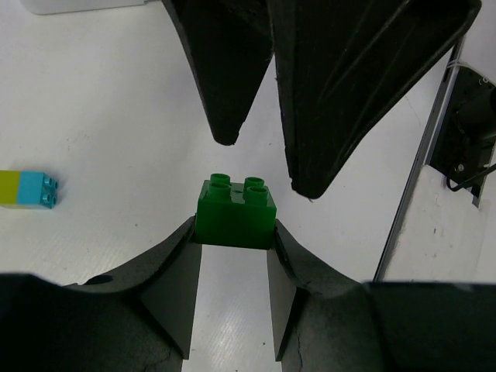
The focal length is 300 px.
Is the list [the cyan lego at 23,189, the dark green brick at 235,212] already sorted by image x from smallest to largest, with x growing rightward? Yes
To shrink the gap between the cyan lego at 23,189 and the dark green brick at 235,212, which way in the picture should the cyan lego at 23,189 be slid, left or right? Right
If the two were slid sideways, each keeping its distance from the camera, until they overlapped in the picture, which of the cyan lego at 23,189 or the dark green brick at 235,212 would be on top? The dark green brick
